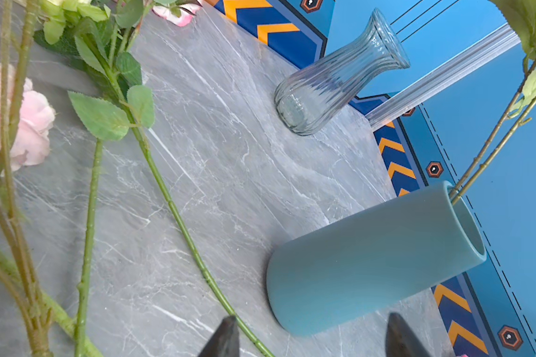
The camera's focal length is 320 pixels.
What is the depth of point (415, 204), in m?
0.281
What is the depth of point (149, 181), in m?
0.299
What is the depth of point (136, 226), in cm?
27.1
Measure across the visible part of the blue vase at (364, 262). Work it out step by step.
True span ≈ 22.2 cm
Edges: (269, 301), (473, 218)
Span in the image = √((473 − 269)² + (301 − 218)²) = 220 px
